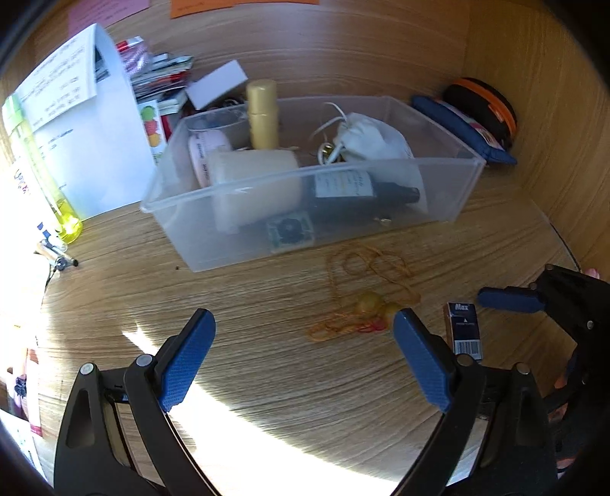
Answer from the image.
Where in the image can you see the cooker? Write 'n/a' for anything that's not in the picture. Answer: n/a
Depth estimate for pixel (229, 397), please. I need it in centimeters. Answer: I'd say 11.2 centimeters.
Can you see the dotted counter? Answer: no
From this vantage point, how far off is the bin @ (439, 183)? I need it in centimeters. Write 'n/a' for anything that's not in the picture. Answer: 16.0 centimeters, roughly.
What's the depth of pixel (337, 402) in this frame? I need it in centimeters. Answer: Maybe 11.2 centimeters.
